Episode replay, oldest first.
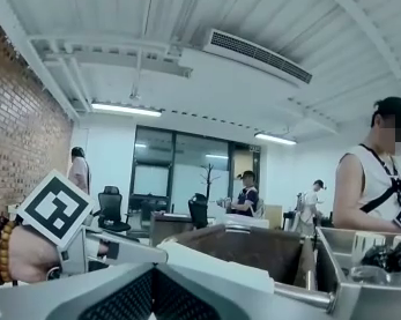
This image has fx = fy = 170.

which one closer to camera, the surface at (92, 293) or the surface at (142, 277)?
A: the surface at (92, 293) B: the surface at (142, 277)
A
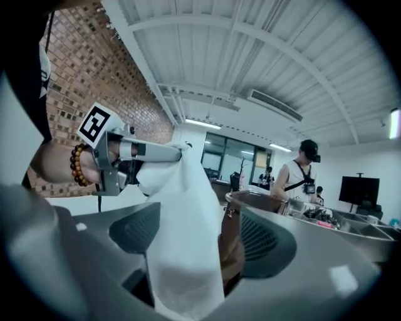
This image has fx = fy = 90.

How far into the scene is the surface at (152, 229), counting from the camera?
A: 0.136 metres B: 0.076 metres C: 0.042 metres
B
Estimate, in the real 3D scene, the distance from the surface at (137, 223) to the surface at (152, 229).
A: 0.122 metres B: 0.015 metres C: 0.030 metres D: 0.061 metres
C
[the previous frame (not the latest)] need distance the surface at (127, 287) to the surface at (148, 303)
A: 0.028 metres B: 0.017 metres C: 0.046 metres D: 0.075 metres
A
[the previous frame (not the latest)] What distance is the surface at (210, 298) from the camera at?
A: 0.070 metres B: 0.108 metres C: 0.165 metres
A
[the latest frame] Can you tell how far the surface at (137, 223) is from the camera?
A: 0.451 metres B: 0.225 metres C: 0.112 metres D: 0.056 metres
D
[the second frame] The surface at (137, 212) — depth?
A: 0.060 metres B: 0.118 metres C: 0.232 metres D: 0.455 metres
A
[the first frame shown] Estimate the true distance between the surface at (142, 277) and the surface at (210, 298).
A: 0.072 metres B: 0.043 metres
B
